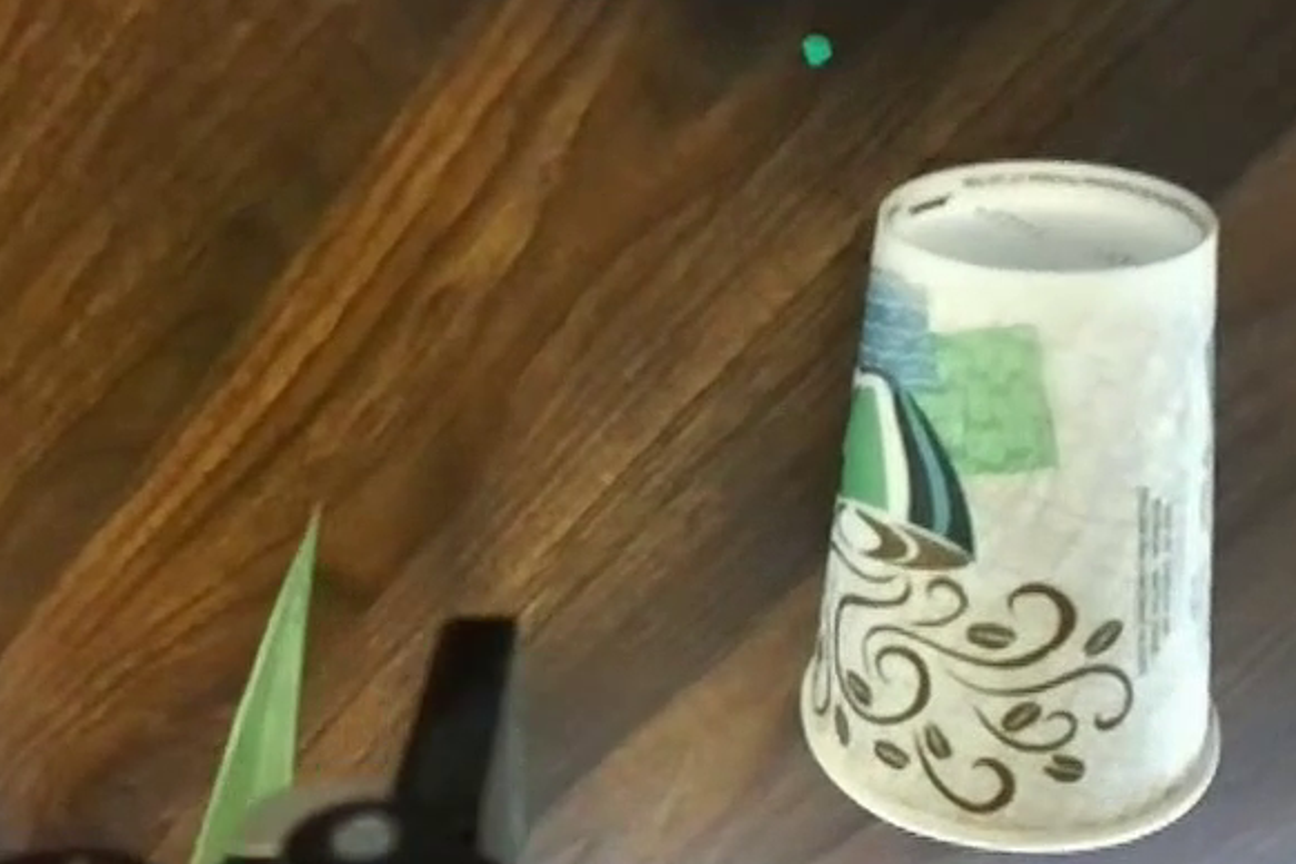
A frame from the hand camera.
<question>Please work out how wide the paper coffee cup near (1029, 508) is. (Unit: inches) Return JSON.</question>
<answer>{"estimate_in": 2.7}</answer>
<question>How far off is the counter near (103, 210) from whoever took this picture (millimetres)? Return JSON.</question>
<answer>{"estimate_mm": 336}</answer>
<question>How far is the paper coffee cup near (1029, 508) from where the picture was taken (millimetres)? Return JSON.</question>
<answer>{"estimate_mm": 291}</answer>
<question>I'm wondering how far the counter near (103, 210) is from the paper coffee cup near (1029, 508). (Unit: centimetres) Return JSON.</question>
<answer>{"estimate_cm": 19.6}</answer>
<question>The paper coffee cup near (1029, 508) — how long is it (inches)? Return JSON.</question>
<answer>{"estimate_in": 5.3}</answer>
